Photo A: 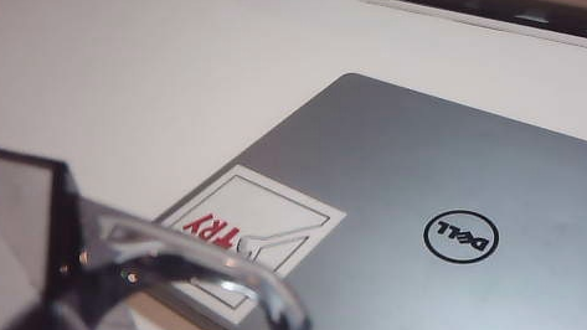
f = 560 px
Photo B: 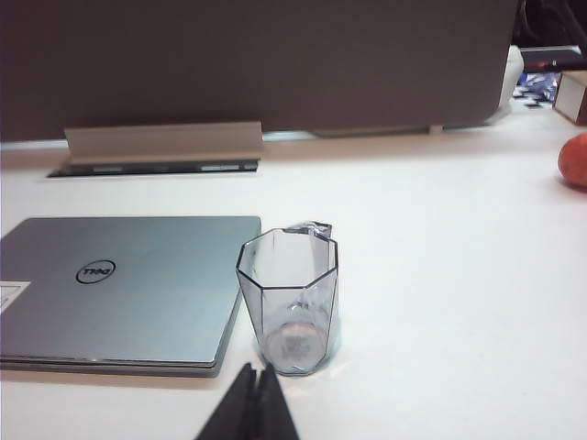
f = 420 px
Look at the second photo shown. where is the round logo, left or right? Left.
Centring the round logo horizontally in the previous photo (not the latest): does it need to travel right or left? Left.
